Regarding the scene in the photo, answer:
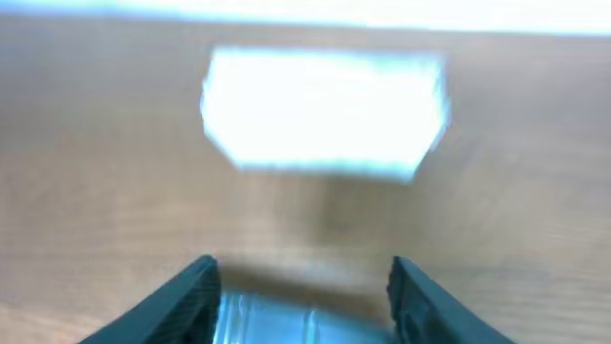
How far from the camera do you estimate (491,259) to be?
0.835 feet

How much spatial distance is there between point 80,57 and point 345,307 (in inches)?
15.24

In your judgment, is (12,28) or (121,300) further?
(12,28)

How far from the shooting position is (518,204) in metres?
0.263

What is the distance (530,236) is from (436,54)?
18.1cm

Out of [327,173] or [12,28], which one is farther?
[12,28]

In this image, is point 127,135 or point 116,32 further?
point 116,32

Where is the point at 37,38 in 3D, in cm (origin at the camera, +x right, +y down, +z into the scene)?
(-31.4, -15.6, 37.2)

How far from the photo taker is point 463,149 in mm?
281

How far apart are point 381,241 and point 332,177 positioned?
0.070 metres

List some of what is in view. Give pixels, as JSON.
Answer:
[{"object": "blurred rack", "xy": [324, 107]}]

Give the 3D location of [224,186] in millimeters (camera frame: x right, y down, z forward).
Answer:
(-75, 13, 298)

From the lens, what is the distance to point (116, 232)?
299 millimetres

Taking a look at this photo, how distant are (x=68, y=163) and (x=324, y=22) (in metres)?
0.301

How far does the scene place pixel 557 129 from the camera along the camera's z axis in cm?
27.5

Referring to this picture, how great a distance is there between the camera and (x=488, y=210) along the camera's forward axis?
265 mm

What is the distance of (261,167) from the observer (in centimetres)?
29.9

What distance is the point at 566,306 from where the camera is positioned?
238 millimetres
